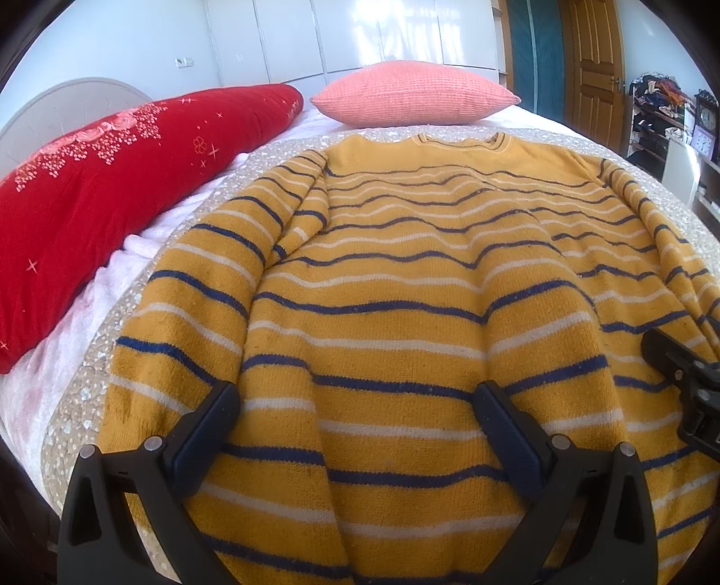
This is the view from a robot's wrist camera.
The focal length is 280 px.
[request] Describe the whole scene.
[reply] A mustard sweater with navy and pale stripes is spread out on a speckled surface, with black gripper fingers in front of it. A red pillow with a floral pattern lies to the left and a pink pillow sits behind. In the background are white cabinets, a brown wooden door and a cluttered shelf.
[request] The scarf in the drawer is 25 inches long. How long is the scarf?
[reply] The scarf is 25 inches long.
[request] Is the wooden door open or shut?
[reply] It looks open.
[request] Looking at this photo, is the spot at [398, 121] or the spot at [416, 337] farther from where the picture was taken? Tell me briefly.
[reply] That's the spot at [398, 121].
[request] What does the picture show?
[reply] A striped piece of clothing is laid out in a bedroom-like space, with pillows around it and gripper fingers in the foreground.
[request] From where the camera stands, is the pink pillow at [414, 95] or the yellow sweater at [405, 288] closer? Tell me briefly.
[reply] The yellow sweater is nearer the lens.
